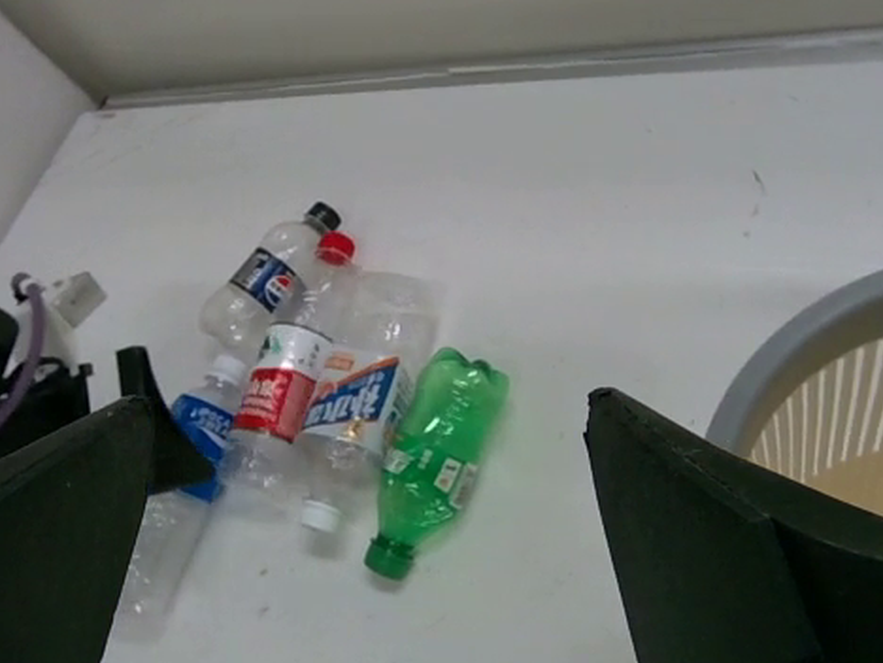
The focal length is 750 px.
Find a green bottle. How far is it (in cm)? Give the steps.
Position in the image: (427, 476)
Opposite edges: (387, 577), (473, 361)
Span in pixels = sqrt((473 - 387)^2 + (577 - 361)^2) = 232 px
Physical span: about 15.5 cm
Distance = focal length * physical span / span in pixels = 750 * 15.5 / 232 = 50.1 cm
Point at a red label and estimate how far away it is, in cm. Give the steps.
Position in the image: (276, 399)
Opposite edges: (264, 432), (287, 368)
Span in pixels = sqrt((287 - 264)^2 + (432 - 368)^2) = 68 px
Physical span: about 5.1 cm
Distance = focal length * physical span / span in pixels = 750 * 5.1 / 68 = 56.2 cm
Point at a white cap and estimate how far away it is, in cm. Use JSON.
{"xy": [319, 514], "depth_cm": 51.0}
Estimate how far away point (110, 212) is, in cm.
85.5
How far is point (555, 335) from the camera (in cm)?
56.1
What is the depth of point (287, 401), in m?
0.560
